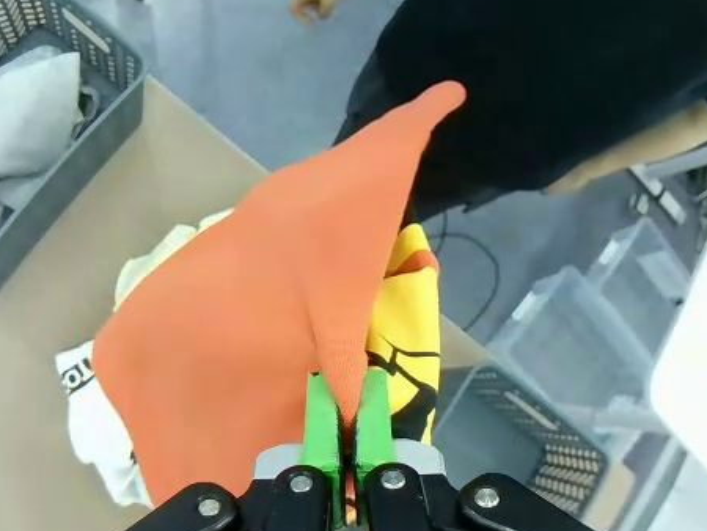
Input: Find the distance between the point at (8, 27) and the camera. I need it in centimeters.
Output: It's 54.0 cm away.
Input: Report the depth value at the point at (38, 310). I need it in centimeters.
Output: It's about 55.8 cm away.
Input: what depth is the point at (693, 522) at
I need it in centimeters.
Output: About 156.9 cm from the camera.
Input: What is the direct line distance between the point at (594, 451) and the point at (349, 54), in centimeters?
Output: 141.1 cm
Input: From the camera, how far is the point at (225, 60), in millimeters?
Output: About 1559 mm.
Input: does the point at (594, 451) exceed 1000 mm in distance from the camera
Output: no
